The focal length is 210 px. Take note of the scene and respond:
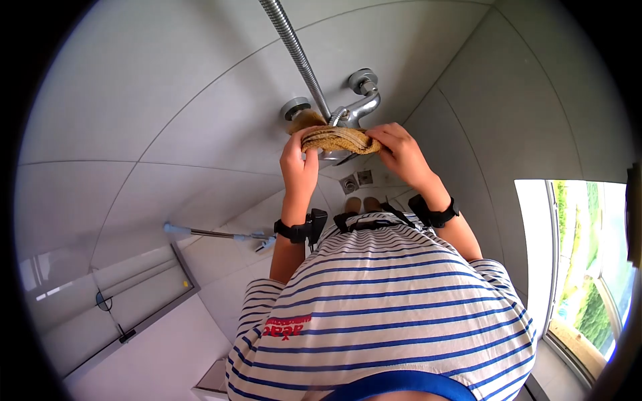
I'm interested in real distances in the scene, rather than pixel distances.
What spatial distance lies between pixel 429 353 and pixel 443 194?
10.97 inches

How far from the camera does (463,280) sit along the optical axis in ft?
0.62

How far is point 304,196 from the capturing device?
0.35 meters

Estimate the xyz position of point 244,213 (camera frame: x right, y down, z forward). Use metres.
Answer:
(-0.606, -0.010, 1.420)

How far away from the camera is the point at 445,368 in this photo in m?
0.12

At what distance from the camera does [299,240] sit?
1.263 feet

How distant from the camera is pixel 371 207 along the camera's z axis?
1324mm

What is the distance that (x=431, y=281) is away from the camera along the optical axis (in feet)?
0.65

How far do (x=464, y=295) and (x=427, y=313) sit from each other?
5.3 cm

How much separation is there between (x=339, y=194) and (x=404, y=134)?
1052mm

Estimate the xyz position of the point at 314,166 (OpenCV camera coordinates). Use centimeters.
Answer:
(-2.2, -8.0, 33.5)

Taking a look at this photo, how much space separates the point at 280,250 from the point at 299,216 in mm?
77

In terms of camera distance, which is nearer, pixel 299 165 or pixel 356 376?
pixel 356 376

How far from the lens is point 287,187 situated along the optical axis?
35.9 centimetres

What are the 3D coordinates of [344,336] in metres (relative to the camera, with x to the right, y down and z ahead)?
(0.015, 0.112, 0.165)

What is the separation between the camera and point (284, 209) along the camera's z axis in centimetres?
37.3

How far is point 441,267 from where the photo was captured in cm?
20.9

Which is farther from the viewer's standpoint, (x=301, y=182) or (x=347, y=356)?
(x=301, y=182)

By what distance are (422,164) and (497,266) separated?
0.770 feet

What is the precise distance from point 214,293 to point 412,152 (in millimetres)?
1921
